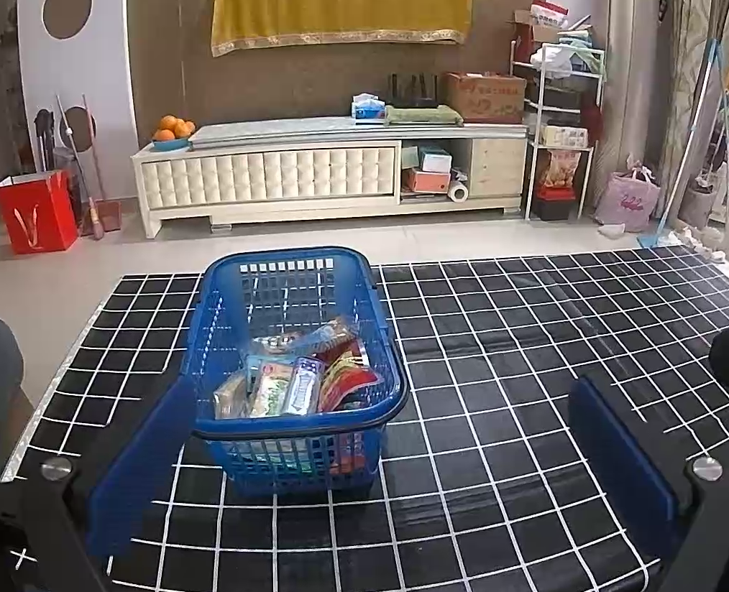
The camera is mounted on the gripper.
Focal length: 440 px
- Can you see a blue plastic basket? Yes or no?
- Yes.
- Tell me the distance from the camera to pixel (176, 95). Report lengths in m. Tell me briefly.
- Roughly 1.812 m.
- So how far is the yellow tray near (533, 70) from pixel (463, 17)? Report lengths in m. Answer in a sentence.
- I don't see the yellow tray anywhere in the frame.
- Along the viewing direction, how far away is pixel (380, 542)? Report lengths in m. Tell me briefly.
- Looks like 0.335 m.
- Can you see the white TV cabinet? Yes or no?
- Yes.
